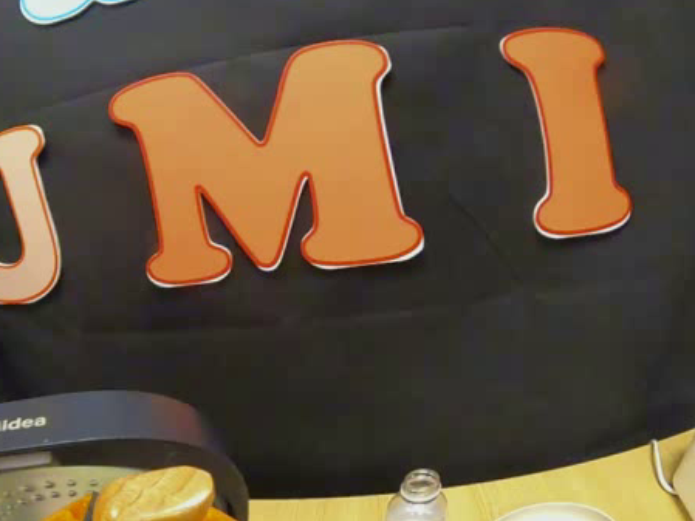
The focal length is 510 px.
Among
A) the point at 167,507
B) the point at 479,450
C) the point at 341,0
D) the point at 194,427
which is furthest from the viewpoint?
the point at 479,450

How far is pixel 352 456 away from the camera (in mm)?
679

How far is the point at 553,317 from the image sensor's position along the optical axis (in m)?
0.64

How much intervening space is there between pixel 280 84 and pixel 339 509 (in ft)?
2.09

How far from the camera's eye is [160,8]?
21.83 inches

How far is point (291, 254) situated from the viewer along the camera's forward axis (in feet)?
2.04

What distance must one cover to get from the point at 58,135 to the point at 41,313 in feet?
1.07

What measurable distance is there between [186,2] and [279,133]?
243mm

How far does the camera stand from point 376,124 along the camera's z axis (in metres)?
0.59

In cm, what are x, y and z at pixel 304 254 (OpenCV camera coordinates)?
(-5.4, -0.9, 61.9)

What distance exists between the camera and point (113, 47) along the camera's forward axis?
0.56 m

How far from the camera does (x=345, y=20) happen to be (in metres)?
0.56

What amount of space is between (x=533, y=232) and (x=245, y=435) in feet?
1.68

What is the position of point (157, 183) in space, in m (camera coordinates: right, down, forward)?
(-0.241, -0.116, 0.598)

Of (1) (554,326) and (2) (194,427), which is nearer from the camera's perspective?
(2) (194,427)

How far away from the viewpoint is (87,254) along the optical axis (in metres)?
0.63

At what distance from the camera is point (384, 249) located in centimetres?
62.0

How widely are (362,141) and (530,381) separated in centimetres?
42.7

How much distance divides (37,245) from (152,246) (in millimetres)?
197

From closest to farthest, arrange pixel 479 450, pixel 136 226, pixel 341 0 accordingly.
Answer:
pixel 341 0
pixel 136 226
pixel 479 450

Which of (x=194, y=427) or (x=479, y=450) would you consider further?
(x=479, y=450)

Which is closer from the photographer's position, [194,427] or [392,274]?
[194,427]

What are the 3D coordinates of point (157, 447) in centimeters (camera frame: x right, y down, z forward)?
(-8.1, 9.8, 19.8)
